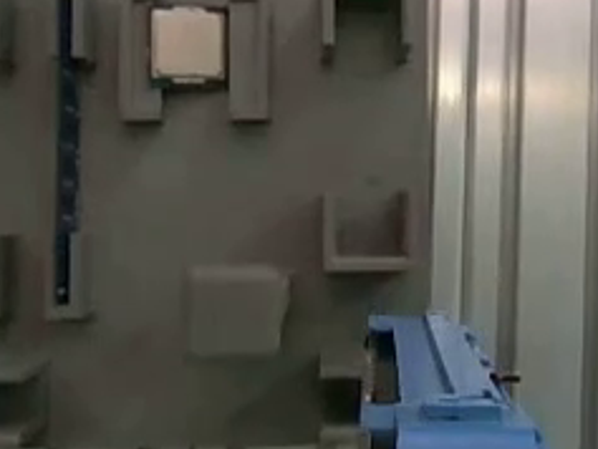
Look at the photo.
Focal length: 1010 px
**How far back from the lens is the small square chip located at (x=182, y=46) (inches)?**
Approximately 17.3 inches.

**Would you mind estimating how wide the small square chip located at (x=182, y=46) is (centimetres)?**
Approximately 3.2 centimetres.

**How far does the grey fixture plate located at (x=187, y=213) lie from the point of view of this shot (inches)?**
Approximately 17.4 inches.

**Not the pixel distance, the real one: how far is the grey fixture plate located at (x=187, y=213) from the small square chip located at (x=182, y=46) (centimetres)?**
Approximately 7.3 centimetres.

